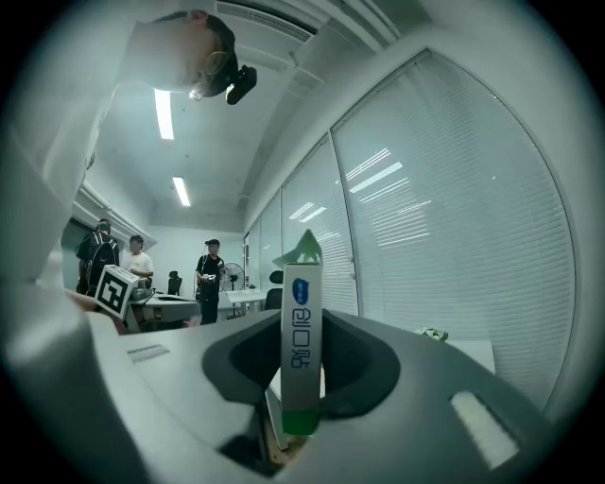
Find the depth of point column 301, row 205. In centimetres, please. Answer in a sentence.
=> It's about 142.8 centimetres away.
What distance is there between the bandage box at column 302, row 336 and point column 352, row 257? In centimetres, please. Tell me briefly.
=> About 83.8 centimetres, straight-line.
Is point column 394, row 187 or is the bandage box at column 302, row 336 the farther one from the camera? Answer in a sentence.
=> I think point column 394, row 187.
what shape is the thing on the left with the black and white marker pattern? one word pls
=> Cube
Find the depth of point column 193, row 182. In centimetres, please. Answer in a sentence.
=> The depth is 274.5 centimetres.
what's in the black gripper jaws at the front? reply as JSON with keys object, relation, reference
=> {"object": "white and green box", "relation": "in", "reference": "black gripper jaws"}
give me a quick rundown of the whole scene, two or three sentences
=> Fisheye view of a bright office-like room with glass panels and blinds along the right side and strip lights on the ceiling. A white and green box is upright in the gripper up front, and a cube with a black and white marker is off to the left. Three people stand in the background, and another person wearing glasses leans in at the top.
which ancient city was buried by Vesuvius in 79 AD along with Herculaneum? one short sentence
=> Pompeii was buried by the eruption.
